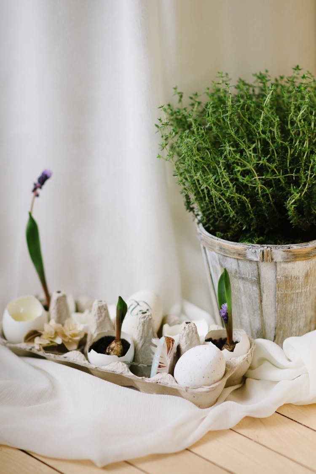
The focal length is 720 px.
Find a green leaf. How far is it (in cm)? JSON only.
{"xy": [227, 299], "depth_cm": 79.3}
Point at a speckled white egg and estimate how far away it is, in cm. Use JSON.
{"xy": [200, 366], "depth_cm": 75.8}
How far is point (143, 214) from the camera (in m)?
0.929
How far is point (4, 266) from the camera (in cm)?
99.2
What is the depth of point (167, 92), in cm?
91.6
